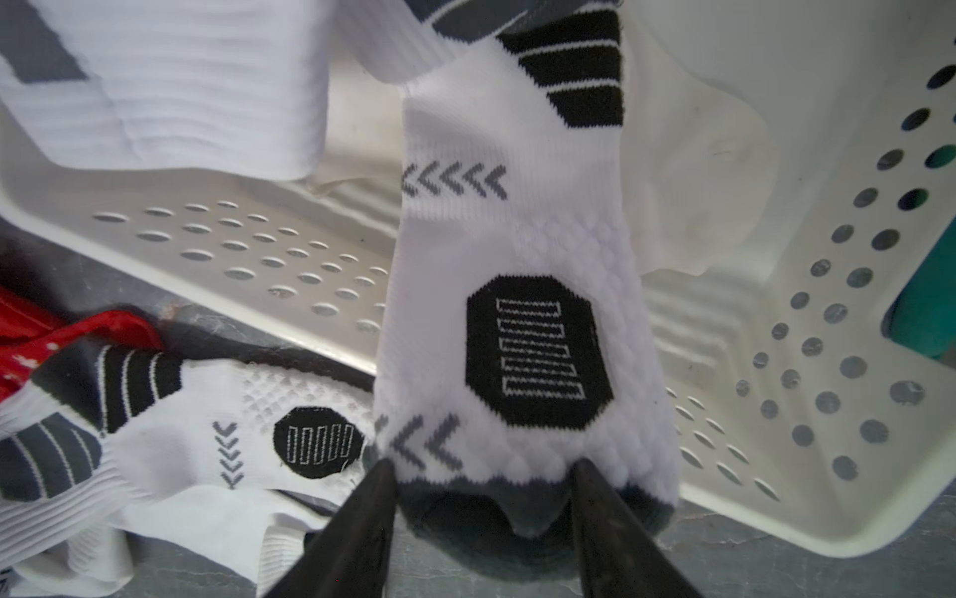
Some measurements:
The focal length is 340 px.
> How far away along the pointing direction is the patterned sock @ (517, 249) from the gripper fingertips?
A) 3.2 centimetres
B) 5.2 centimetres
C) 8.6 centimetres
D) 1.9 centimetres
B) 5.2 centimetres
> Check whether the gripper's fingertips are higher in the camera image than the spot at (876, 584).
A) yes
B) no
A) yes
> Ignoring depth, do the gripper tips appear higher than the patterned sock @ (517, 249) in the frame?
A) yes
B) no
B) no
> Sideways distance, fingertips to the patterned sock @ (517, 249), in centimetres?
1.2 centimetres to the right
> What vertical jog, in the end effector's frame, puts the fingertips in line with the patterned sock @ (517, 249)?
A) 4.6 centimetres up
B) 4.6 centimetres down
A) 4.6 centimetres up
